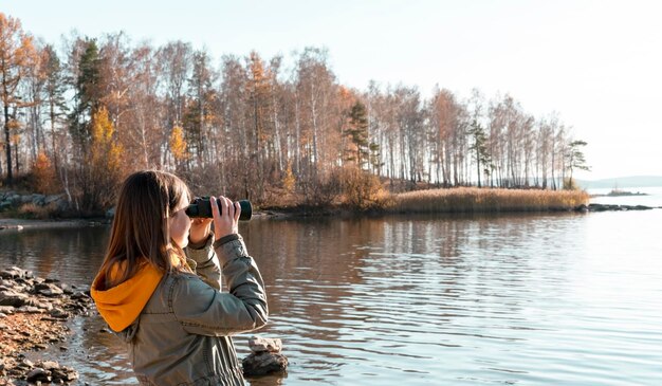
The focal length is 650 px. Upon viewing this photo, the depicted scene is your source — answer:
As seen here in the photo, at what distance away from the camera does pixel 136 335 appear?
99.4 inches

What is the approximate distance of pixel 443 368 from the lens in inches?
351

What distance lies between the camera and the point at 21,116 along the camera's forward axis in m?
60.0

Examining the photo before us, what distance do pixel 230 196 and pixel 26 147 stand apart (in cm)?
2783

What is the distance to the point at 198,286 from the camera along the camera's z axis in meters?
2.42

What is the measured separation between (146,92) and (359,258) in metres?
34.6

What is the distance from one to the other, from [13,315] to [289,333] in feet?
16.5

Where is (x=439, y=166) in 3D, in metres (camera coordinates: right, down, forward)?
(12.97, -3.16, 77.69)

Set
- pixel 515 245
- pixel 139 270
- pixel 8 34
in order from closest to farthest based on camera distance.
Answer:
pixel 139 270
pixel 515 245
pixel 8 34

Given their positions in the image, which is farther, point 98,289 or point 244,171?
point 244,171

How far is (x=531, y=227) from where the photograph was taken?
35.6 metres

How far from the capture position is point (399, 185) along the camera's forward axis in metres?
69.4

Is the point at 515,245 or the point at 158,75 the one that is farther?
the point at 158,75

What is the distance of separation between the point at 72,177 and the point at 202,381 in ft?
153

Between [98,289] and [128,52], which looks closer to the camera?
[98,289]

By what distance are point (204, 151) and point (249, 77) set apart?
347 inches

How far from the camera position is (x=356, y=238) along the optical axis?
99.1ft

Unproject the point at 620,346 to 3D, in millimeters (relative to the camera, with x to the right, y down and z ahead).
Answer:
(4452, 2360, 9992)

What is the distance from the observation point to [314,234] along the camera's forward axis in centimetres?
3291

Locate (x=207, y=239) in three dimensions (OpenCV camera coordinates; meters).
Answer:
(-0.54, 0.20, 2.85)

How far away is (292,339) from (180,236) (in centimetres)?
846

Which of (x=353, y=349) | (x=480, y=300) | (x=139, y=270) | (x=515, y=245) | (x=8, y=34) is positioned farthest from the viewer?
(x=8, y=34)

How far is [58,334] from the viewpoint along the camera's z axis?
35.9 feet
